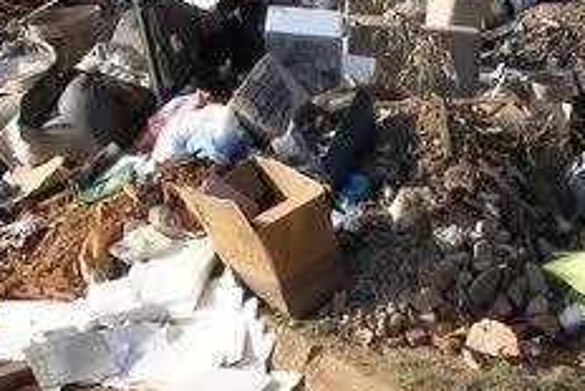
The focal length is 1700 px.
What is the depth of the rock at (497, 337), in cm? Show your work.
Edge pixels: (464, 336), (523, 350)
True size ≈ 17.7 cm
Apparent size = sqrt((523 - 464)^2 + (350 - 336)^2) = 61 px
Depth = focal length * true size / apparent size = 1700 * 17.7 / 61 = 493.3 cm
